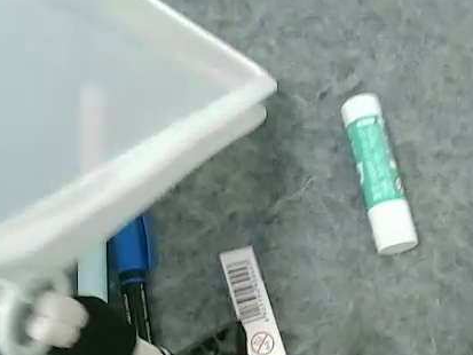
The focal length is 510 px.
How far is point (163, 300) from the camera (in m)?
0.24
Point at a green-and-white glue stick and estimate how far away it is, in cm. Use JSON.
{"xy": [379, 173], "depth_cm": 25.4}
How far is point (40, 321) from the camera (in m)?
0.13
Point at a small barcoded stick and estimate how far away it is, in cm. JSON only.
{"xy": [253, 315], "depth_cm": 22.5}
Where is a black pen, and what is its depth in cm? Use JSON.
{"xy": [127, 266], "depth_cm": 22.9}
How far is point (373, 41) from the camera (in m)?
0.30
